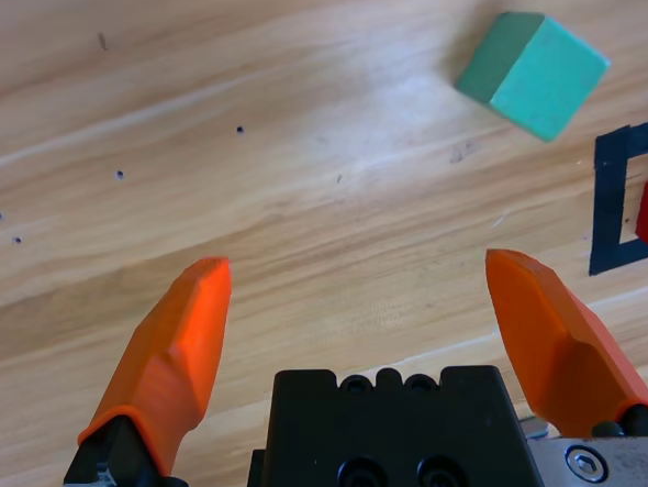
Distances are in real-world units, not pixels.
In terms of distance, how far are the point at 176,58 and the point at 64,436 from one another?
287 millimetres

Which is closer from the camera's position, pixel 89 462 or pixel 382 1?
pixel 89 462

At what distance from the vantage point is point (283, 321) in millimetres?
287

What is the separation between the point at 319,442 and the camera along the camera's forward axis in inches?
2.53

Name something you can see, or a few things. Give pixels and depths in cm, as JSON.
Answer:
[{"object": "green cube", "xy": [532, 70], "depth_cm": 18.0}, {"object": "tape square", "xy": [611, 203], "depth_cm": 26.7}]

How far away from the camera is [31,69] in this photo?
0.198 meters

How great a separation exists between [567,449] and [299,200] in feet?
0.633

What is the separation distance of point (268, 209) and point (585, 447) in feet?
0.651

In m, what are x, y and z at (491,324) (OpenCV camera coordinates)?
(0.121, 0.059, 0.309)

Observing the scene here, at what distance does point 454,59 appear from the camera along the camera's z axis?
0.214 meters

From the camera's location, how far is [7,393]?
29.3cm

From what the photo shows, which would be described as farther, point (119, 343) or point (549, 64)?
point (119, 343)

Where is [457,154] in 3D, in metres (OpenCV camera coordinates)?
(0.074, -0.050, 0.240)

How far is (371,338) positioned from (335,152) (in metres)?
0.138

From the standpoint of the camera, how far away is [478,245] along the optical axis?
27.2cm

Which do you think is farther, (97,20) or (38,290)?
(38,290)

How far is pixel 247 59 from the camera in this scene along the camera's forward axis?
205 millimetres

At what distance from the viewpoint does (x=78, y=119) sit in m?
0.210
